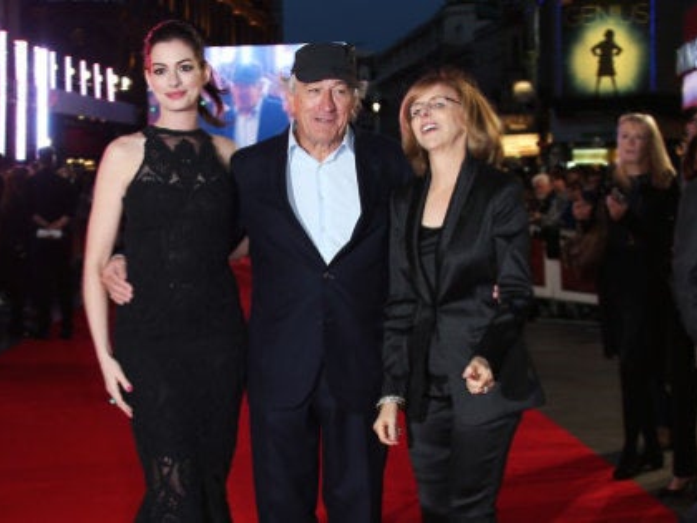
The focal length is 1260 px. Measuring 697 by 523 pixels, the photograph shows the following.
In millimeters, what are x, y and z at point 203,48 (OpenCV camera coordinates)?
(-470, -688, 4084)

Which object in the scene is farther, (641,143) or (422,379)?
(641,143)

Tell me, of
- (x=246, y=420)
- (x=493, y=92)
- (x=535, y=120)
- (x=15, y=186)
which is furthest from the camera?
(x=493, y=92)

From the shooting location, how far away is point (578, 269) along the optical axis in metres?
7.01

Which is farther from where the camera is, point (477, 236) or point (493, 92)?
point (493, 92)

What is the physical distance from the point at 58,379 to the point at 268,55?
12994mm

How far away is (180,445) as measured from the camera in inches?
150

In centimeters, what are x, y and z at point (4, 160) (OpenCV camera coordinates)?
(-542, -159, 1979)

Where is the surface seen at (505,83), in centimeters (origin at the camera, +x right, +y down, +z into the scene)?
(907, -1027, 7335)

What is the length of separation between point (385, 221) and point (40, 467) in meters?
3.90

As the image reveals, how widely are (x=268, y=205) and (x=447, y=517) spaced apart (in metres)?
1.12

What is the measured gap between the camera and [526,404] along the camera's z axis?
3.86 m

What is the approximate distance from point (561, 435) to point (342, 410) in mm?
4494

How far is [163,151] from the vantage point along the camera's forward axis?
3887mm

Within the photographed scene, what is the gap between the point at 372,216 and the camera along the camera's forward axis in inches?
158

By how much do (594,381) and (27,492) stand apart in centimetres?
565

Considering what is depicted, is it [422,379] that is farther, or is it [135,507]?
[135,507]

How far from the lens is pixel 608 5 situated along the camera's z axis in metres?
45.0

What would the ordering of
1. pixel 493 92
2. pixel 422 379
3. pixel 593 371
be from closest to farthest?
pixel 422 379, pixel 593 371, pixel 493 92

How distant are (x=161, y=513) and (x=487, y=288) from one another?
1192 mm

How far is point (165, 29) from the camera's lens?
402 cm

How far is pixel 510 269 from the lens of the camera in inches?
149

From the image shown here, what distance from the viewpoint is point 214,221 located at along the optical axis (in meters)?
3.88
